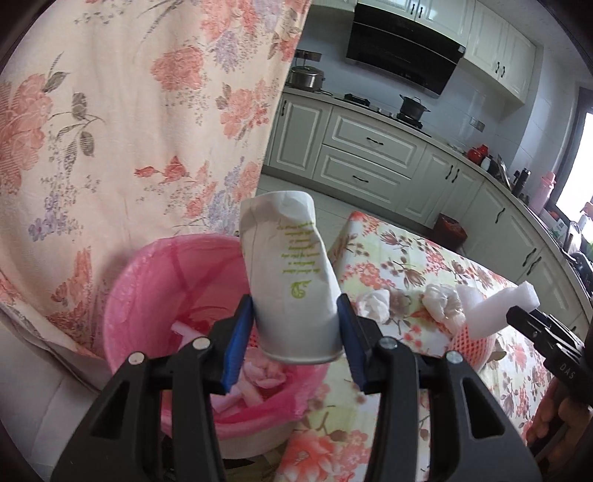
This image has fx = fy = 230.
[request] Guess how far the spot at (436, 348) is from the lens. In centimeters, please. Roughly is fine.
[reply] That's 30 cm.
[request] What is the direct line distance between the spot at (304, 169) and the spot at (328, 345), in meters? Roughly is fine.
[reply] 1.82 m
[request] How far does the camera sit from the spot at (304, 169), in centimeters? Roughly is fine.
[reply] Estimated at 179 cm.
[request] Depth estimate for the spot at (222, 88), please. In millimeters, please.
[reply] Estimated at 325 mm.
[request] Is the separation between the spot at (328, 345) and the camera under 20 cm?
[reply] yes
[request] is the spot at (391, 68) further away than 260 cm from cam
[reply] no
